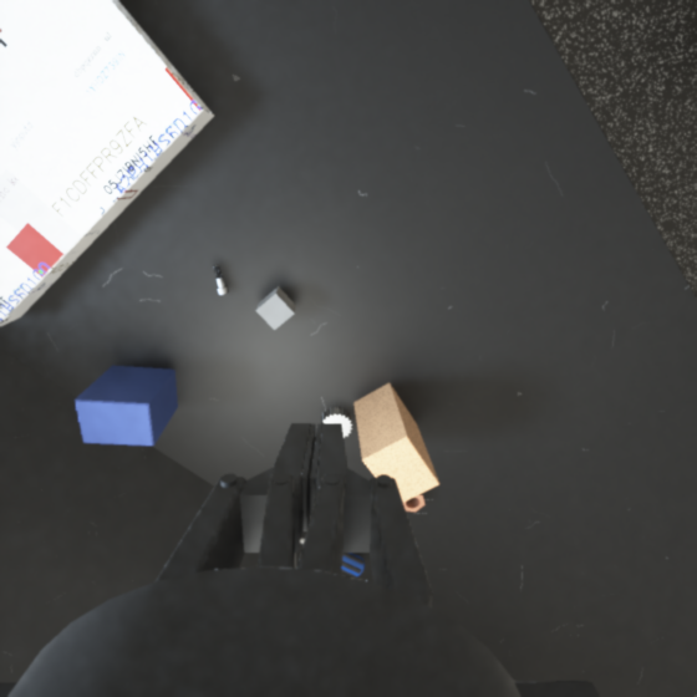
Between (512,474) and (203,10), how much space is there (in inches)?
20.31

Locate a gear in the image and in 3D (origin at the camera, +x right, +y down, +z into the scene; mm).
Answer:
[337,417], at (-11, 70, 386)

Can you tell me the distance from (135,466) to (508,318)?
2.341 ft

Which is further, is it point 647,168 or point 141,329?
point 647,168

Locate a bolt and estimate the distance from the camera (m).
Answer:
(220, 280), 0.329 m

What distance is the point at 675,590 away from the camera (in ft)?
1.857

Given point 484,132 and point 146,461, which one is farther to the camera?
point 146,461

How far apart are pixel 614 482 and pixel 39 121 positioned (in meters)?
0.653

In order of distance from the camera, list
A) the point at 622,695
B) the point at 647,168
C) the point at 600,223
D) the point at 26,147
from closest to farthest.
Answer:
the point at 26,147 → the point at 600,223 → the point at 622,695 → the point at 647,168

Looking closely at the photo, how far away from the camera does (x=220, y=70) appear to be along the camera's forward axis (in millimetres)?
275

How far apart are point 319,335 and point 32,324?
0.836 ft

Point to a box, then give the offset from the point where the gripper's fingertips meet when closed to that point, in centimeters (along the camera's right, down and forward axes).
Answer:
(393, 442), offset (5.0, 3.8, 15.9)

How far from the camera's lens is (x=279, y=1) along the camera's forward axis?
262 mm

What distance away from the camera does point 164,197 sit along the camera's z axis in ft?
1.006

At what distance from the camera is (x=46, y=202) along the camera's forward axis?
10.86 inches

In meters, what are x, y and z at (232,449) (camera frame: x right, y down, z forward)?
(-0.125, 0.109, 0.411)

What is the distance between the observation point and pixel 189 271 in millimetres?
332

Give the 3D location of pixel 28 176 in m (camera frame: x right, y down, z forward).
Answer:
(-0.225, -0.121, 0.268)

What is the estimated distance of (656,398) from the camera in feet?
1.380

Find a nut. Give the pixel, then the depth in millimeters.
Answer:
(415, 503), 450 millimeters

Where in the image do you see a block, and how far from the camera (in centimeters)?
(276, 308), 32.6 centimeters

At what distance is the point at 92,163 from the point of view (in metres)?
0.268
